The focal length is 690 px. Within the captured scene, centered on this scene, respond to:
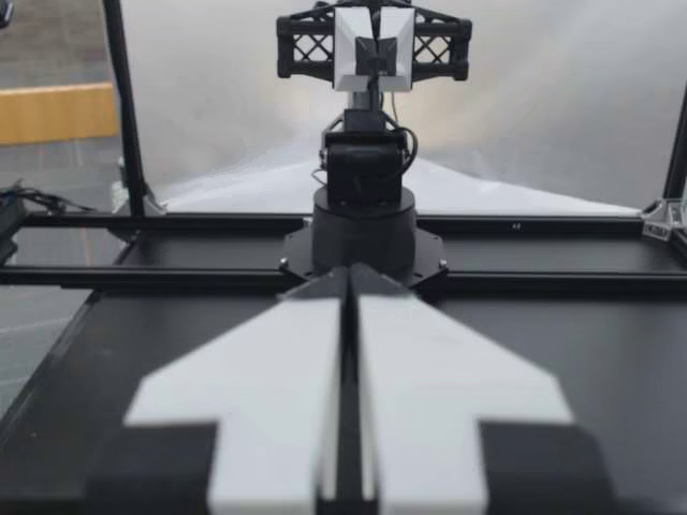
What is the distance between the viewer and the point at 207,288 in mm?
774

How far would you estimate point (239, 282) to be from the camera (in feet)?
2.534

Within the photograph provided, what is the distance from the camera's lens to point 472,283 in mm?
752

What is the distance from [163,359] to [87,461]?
0.465 ft

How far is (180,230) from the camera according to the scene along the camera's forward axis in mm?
914

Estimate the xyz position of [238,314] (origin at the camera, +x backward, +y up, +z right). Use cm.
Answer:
(-72.4, -5.0, -10.7)

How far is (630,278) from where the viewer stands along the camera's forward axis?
739 millimetres

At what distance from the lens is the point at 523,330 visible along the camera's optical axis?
683 millimetres

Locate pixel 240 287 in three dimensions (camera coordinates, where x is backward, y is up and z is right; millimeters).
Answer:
(-773, -22, -112)

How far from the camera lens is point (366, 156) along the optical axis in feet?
1.856

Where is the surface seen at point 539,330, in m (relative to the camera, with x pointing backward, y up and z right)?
(-0.683, -0.064, 0.199)

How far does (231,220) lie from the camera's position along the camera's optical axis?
90.7cm

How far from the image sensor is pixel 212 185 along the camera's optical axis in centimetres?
102.7
